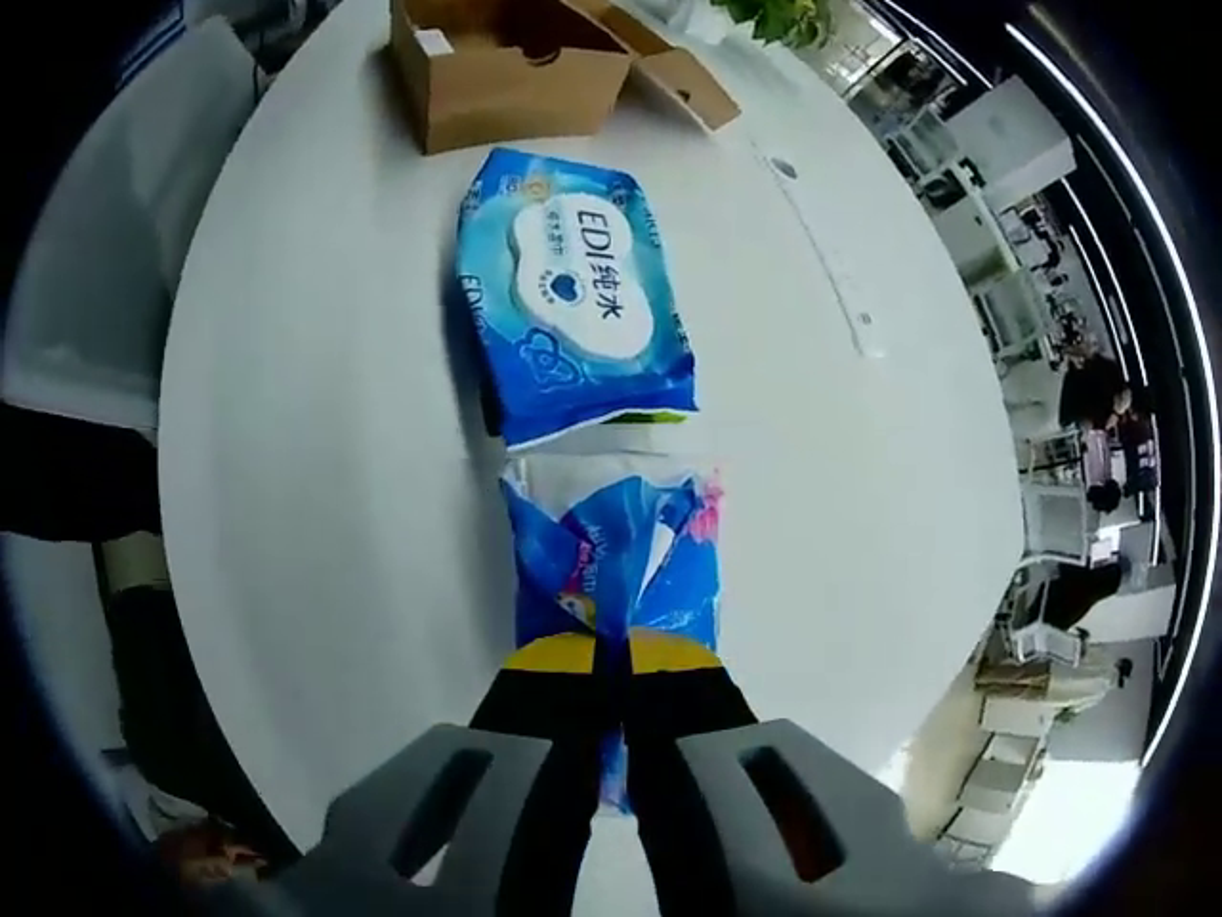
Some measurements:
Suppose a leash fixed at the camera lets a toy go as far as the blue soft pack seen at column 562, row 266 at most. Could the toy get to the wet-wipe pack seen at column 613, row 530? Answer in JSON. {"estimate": "yes"}
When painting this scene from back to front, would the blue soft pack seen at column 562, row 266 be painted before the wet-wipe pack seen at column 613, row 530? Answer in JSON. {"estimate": "yes"}
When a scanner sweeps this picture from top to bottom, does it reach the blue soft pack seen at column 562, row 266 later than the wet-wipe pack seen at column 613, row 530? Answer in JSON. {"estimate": "no"}
